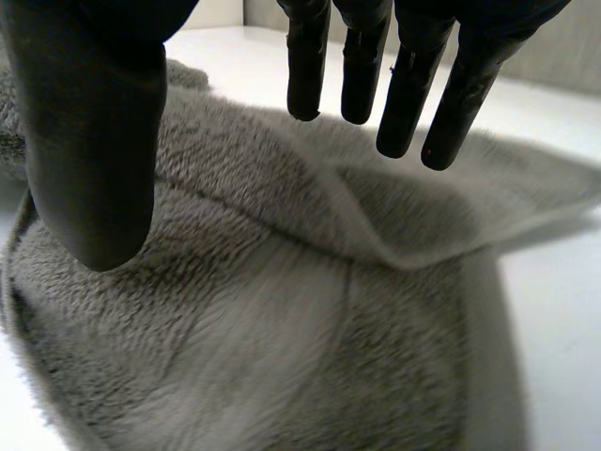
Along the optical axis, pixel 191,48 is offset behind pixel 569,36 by 14.2 centimetres.
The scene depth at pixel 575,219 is 26.7 centimetres.
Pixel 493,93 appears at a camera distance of 50.4 centimetres.
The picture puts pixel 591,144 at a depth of 37.9 centimetres.
